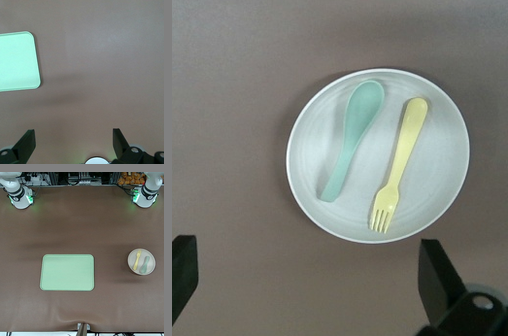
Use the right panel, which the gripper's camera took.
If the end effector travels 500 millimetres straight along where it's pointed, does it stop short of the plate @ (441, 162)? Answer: nope
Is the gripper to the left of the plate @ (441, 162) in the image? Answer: yep
